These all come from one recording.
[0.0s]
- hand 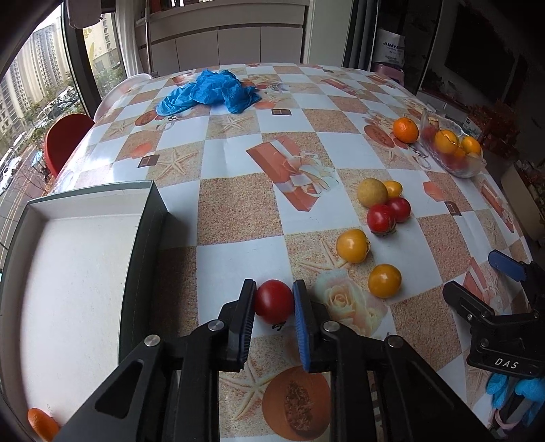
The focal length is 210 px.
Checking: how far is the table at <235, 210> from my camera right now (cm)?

Approximately 16.1cm

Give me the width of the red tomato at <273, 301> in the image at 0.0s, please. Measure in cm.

Approximately 2.3cm

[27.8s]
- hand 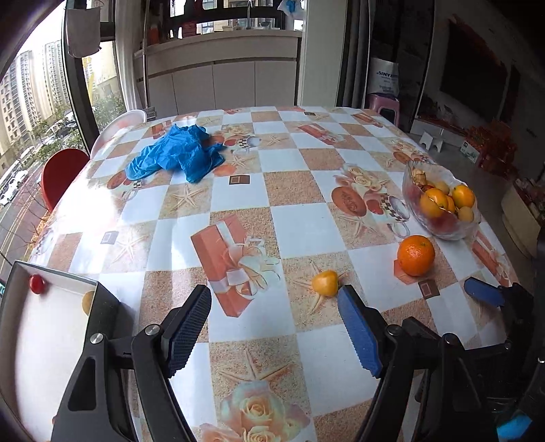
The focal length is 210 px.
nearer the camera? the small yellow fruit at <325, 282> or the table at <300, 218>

The small yellow fruit

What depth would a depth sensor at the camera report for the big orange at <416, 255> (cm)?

Approximately 15.6cm

